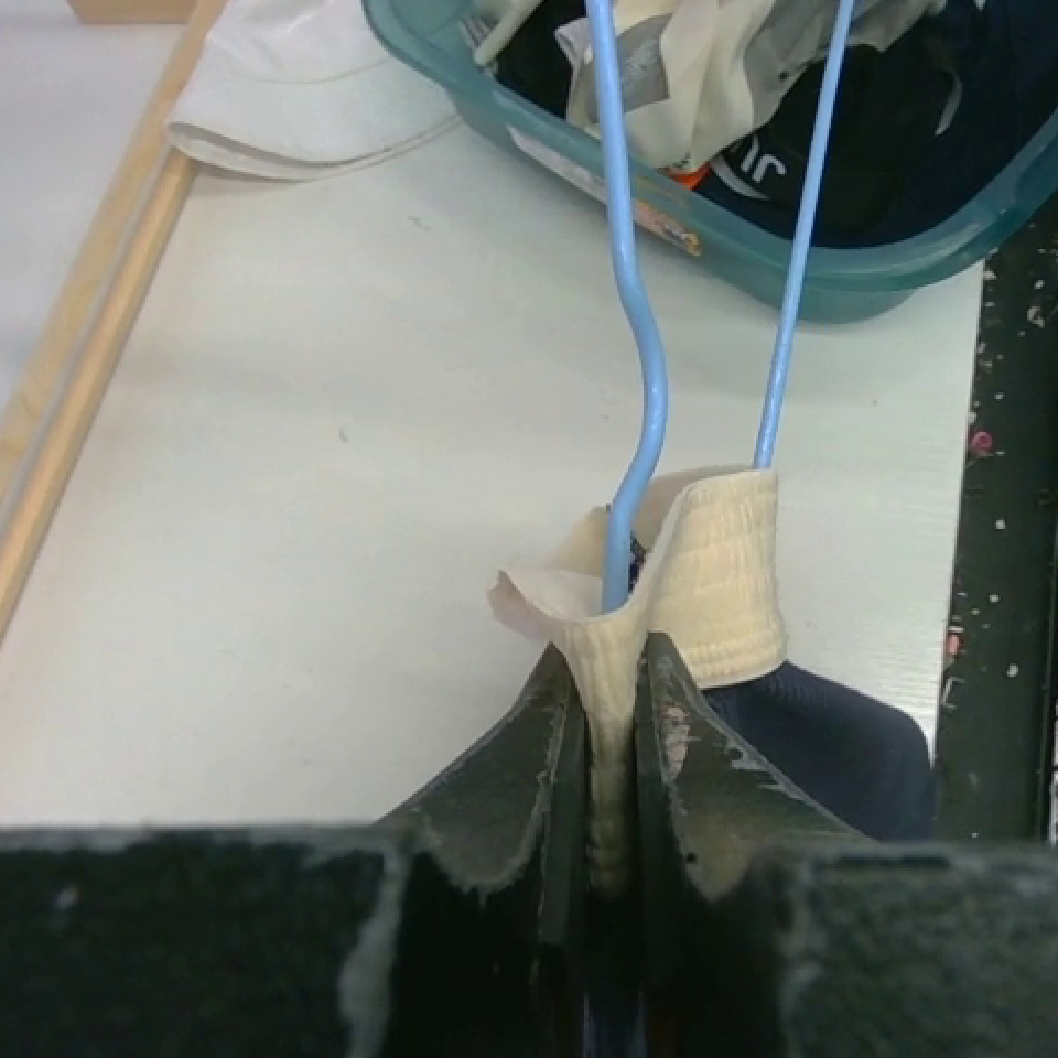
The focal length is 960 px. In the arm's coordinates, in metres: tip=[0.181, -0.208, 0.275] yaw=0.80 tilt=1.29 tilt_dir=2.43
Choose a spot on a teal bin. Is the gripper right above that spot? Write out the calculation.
Teal bin: at (862, 281)
Where the gripper would land: (751, 825)
Offset right in the picture: about 0.063 m
Offset up in the picture: about 0.206 m
Picture right, in the arm's axes = (cos(yaw), sin(yaw)) = (cos(0.80), sin(0.80)) = (0.697, 0.717)
Picture up, in the arm's axes = (-sin(yaw), cos(yaw)) = (-0.717, 0.697)
Move = offset right * picture right + offset up * picture up = 0.063 * (0.697, 0.717) + 0.206 * (-0.717, 0.697) = (-0.104, 0.189) m
Target = tip + move = (0.181, -0.208) + (-0.104, 0.189) = (0.077, -0.019) m
Length of the move = sqrt((-0.104)^2 + 0.189^2) = 0.216 m
Lined up (within 0.02 m)? 0.216 >= 0.02, so no
